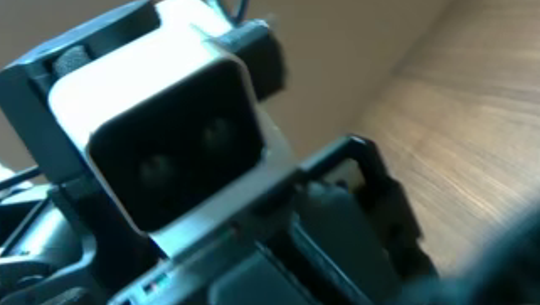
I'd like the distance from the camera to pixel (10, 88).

around 23 cm

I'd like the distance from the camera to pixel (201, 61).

around 14 cm

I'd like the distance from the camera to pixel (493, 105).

around 59 cm

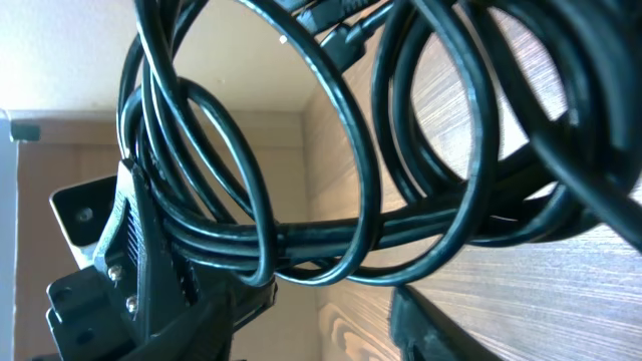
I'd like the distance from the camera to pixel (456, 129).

around 36 cm

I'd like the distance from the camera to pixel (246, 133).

around 96 cm

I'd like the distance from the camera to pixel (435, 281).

around 41 cm

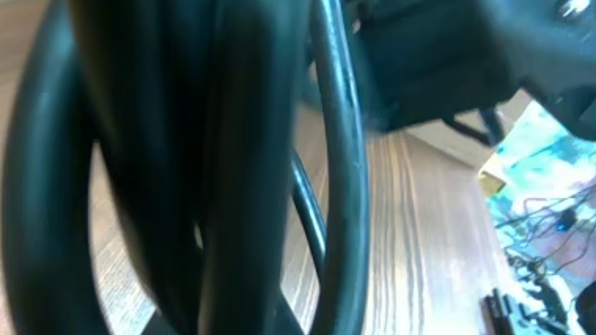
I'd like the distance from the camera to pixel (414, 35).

around 20 cm

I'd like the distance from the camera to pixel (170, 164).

around 6 cm

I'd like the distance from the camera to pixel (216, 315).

around 7 cm

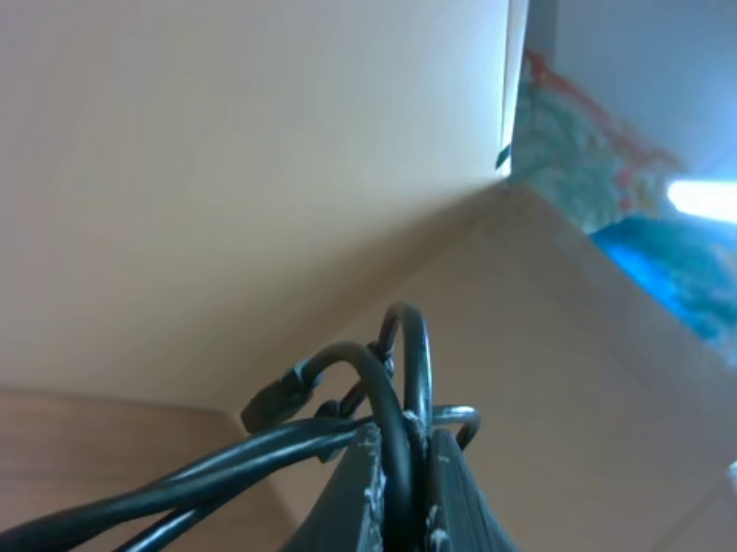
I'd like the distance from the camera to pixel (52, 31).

around 34 cm

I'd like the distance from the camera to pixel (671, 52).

around 207 cm

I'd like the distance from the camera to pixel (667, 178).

around 228 cm

